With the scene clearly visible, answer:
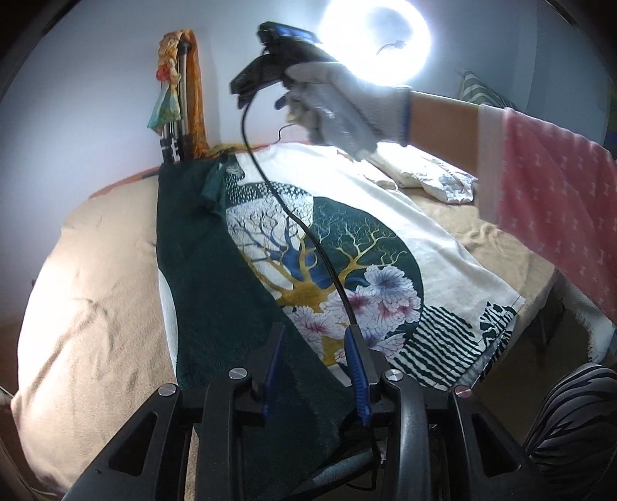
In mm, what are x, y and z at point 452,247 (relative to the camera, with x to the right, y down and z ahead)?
(193, -21, 283)

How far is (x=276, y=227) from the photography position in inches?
11.33

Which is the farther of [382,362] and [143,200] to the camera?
[143,200]

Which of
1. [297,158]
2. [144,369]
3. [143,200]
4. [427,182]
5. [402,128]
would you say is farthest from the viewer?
[297,158]

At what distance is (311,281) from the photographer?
0.23 meters

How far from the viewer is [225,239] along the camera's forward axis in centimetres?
26.7

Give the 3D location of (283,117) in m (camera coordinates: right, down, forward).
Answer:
(-0.071, -0.371, 0.516)

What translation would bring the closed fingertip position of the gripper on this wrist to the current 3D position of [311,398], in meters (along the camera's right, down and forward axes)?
(0.000, 0.062, 0.020)

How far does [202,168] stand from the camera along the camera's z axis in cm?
40.8

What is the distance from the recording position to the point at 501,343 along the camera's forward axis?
18.3cm

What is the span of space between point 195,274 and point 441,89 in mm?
903

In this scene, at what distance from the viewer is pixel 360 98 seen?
17.3 cm

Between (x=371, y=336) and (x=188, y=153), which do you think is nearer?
(x=371, y=336)

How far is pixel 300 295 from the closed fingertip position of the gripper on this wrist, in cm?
8.8

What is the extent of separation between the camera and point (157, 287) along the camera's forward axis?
0.21m

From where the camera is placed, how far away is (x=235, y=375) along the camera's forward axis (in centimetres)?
7.4

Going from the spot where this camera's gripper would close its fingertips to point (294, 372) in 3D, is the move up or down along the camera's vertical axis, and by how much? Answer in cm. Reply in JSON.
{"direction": "down", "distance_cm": 4.6}

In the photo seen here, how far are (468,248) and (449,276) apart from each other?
3.45 inches

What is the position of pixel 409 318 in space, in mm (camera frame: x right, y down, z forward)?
(91, 51, 202)

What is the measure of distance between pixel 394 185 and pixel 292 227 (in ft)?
0.71

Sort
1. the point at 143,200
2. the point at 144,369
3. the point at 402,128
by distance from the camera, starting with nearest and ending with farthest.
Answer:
the point at 144,369, the point at 402,128, the point at 143,200

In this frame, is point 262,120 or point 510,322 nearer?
point 510,322

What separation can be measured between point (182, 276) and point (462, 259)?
338mm

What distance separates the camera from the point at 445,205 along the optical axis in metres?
0.38

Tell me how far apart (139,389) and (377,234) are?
311 millimetres

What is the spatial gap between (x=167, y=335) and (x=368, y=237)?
24.7 cm

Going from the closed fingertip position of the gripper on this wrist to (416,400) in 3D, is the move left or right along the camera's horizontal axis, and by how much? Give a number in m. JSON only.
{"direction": "right", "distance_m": 0.033}
